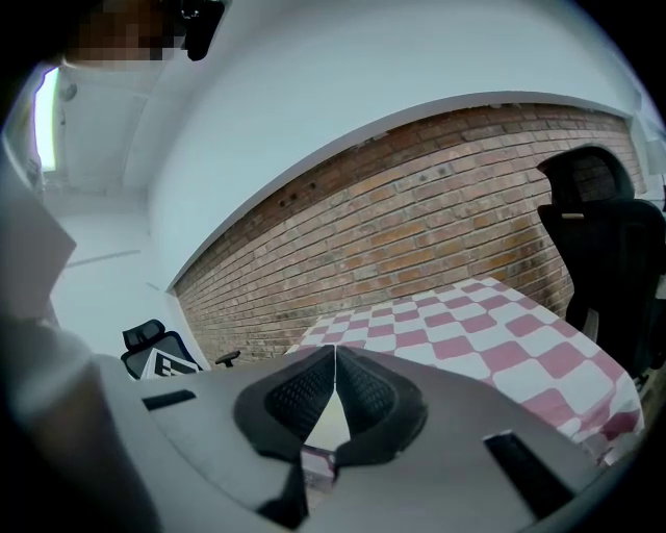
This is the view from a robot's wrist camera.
> Need depth of the table @ <468, 323> from the camera.
A. 49.3cm
B. 21.1cm
C. 32.2cm
C.
> Please report how much more distance separates the camera from the surface at <239, 312> than from the surface at <375, 128>.
A. 94.2cm
B. 146.0cm
C. 60.8cm
D. 226.3cm
C.
> Give me the depth of the surface at <469, 298>.
A. 41.8cm
B. 80.8cm
C. 21.6cm
D. 11.2cm
A.
> How far is the surface at <215, 237> from where the picture was taken?
A. 45.4cm
B. 90.5cm
B.
> The surface at <250, 341> is how far from the camera?
A. 110.5cm
B. 214.5cm
A.
> For this image, determine the depth of the surface at <254, 380>.
A. 5.8cm
B. 2.7cm
C. 1.3cm
D. 0.6cm
A.
